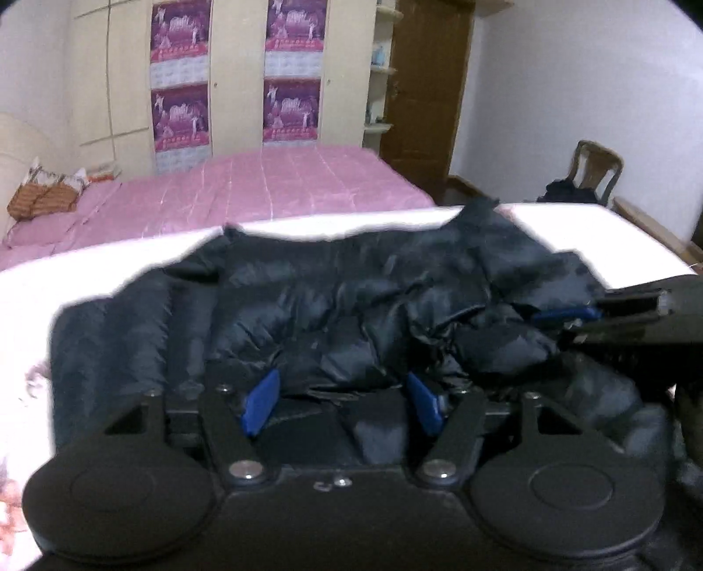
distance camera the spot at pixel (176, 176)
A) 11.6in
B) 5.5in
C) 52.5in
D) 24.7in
C)
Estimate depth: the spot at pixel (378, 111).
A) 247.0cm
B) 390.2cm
A)
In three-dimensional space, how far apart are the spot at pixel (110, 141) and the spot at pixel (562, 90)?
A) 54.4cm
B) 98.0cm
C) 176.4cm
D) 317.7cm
D)
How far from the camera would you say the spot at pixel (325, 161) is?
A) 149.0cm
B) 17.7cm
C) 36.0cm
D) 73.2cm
A)
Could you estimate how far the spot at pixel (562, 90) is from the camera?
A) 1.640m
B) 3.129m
A)
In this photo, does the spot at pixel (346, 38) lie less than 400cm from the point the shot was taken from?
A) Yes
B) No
A)
